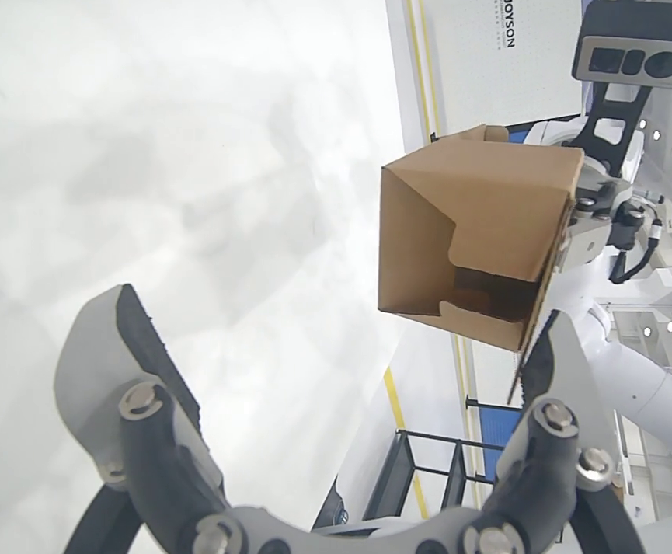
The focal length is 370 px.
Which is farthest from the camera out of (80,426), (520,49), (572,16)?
(520,49)

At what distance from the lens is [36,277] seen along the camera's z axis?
0.182 meters

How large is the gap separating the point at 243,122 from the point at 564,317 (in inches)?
11.23

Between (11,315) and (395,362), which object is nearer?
(11,315)

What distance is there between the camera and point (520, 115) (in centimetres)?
261.4

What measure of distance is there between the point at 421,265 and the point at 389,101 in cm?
49.3

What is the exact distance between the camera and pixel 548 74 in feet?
7.915

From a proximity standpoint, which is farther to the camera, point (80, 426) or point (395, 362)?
point (395, 362)

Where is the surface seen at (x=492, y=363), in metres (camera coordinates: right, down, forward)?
(1.559, 0.860, 3.583)

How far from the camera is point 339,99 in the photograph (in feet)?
1.492

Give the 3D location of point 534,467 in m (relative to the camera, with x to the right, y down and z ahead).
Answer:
(0.038, 0.037, 0.067)

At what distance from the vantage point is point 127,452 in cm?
6.6

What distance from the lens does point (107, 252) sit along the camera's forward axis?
0.214 m

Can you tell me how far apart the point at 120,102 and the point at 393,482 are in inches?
90.59

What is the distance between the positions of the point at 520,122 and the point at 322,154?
9.127ft

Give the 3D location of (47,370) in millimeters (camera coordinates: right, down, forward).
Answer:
(-143, 46, 185)

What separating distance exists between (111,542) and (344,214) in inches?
16.91

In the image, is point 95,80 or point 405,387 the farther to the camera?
point 405,387

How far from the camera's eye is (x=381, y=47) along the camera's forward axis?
56.5cm

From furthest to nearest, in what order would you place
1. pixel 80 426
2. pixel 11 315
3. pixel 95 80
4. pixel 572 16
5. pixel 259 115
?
pixel 572 16 → pixel 259 115 → pixel 95 80 → pixel 11 315 → pixel 80 426

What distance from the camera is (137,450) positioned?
0.216 ft

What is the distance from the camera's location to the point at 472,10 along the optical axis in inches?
96.20

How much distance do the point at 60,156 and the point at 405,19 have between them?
3010mm
